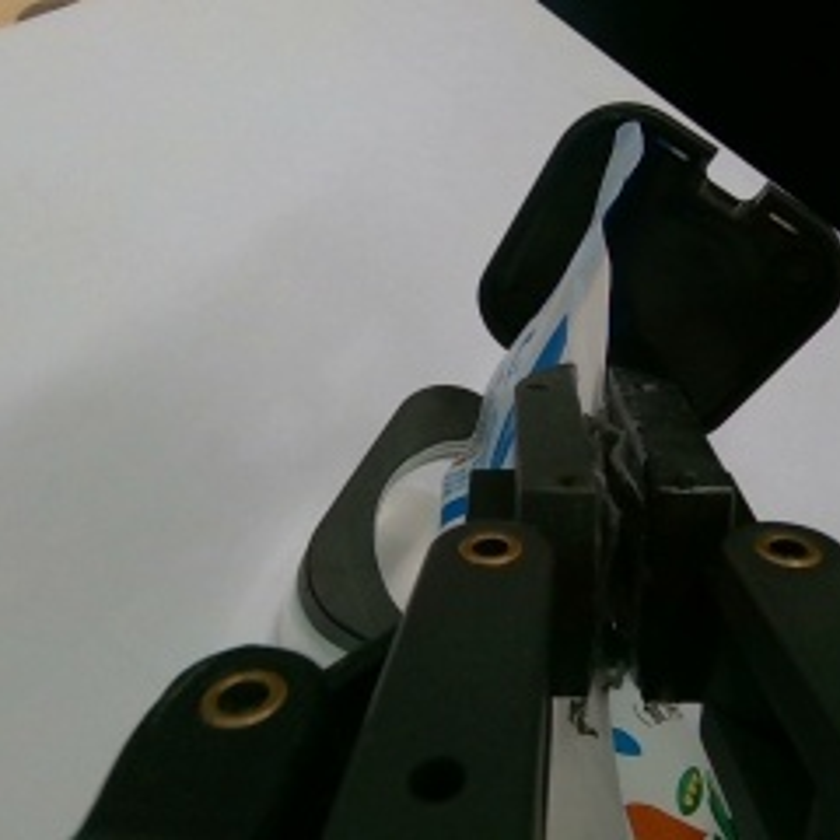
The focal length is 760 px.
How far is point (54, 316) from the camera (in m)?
0.26
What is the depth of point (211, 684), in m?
0.06
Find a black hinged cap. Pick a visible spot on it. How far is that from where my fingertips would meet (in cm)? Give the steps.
Where the fingertips would meet: pixel (582, 433), depth ≈ 11.2 cm
Black hinged cap: pixel (729, 267), depth ≈ 17.2 cm
Forward = object depth - fingertip depth = 17.2 - 11.2 = 6.0 cm
Right of the fingertips ≈ 3.9 cm
Down from the fingertips ≈ -3.7 cm
Distance = √(forward² + right² + down²) = √(6.0² + 3.9² + (-3.7)²) = 8.1 cm
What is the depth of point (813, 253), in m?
0.17
